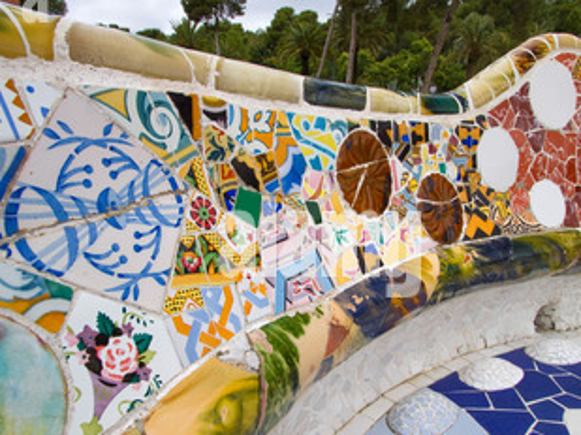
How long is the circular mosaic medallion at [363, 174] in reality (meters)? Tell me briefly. About 0.173 m.
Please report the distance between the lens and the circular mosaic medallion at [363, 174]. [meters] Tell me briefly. Estimated at 1.035 m.
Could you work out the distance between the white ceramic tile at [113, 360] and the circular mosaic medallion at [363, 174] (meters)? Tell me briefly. Looks like 0.610 m.
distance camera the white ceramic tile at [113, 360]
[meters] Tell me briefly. About 0.634 m.
